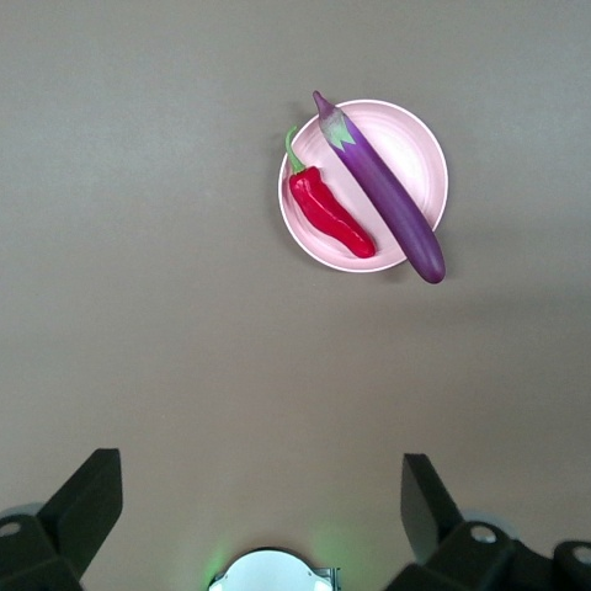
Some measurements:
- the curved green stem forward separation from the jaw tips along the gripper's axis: 40 centimeters
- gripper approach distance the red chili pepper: 40 centimeters
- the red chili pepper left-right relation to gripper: right
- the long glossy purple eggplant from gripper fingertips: 42 centimeters
